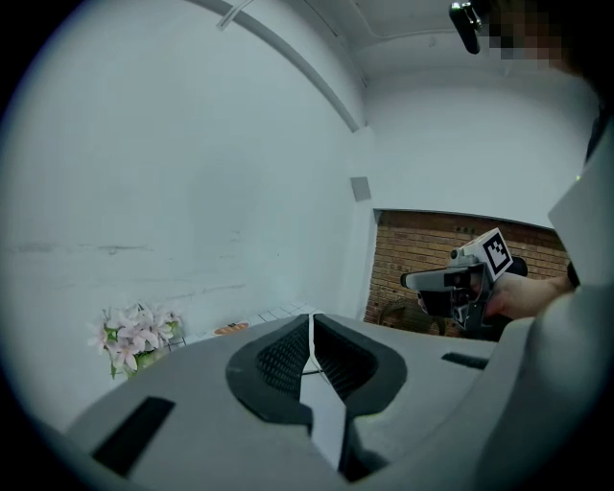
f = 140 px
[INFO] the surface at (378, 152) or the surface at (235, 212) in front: The surface at (235, 212).
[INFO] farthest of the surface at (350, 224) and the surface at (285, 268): The surface at (350, 224).
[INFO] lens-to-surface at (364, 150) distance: 109.7 centimetres.
